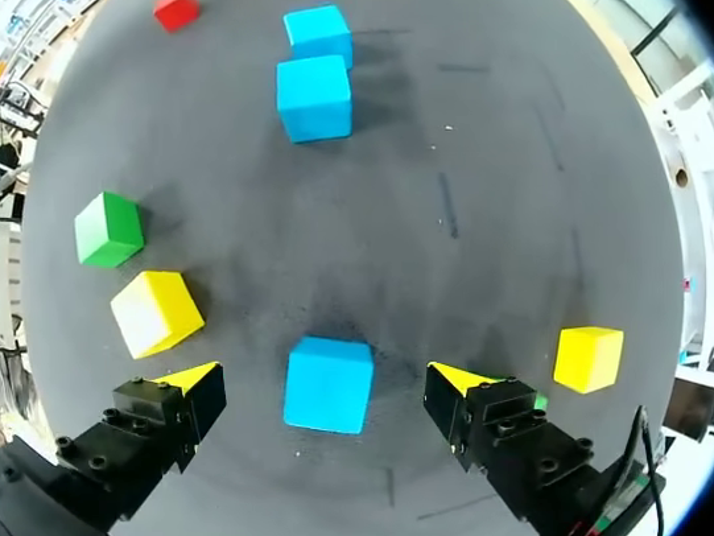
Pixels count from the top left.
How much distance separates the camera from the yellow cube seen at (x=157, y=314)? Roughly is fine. 4in
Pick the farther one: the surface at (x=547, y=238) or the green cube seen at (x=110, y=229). The surface at (x=547, y=238)
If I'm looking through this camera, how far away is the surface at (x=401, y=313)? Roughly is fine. 5in
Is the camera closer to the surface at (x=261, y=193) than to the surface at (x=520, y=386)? No
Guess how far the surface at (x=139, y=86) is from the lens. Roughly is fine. 5in
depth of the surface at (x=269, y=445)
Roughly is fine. 5in
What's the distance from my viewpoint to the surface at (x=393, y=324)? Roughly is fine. 5in
